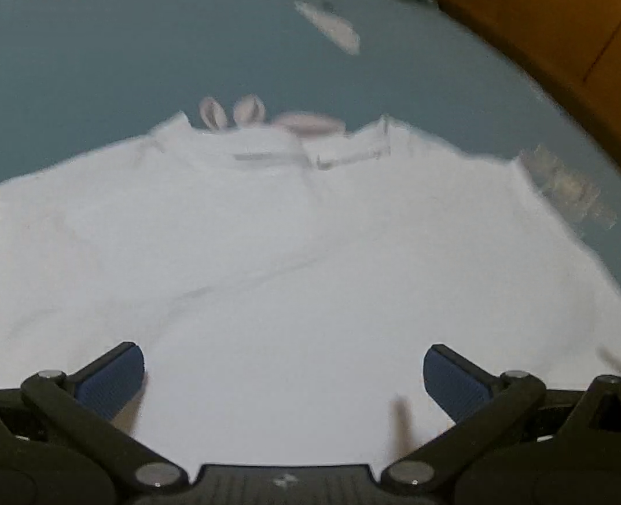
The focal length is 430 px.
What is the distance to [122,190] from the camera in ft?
0.708

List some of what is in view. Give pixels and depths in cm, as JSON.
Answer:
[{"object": "white T-shirt", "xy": [278, 260], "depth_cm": 22.4}]

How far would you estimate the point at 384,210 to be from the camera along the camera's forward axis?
28.6 centimetres

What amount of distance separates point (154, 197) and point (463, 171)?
0.269 m

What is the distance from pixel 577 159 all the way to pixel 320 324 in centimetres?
60.1

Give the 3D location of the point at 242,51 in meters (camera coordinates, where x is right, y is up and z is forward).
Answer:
(-0.063, 0.192, 0.378)

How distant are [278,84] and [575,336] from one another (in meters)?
0.323

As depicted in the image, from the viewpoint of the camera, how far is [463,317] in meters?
0.245

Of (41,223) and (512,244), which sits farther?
(512,244)

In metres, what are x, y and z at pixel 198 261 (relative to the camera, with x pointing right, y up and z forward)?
(-0.054, -0.004, 0.204)

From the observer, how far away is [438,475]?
62mm

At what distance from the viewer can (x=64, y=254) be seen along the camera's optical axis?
0.177m

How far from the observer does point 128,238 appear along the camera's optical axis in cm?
19.7

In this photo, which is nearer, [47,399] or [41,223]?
[47,399]

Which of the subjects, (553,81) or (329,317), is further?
(553,81)

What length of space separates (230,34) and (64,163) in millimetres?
259

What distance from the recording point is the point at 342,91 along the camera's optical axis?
39.2 cm

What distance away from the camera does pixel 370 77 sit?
0.444 m
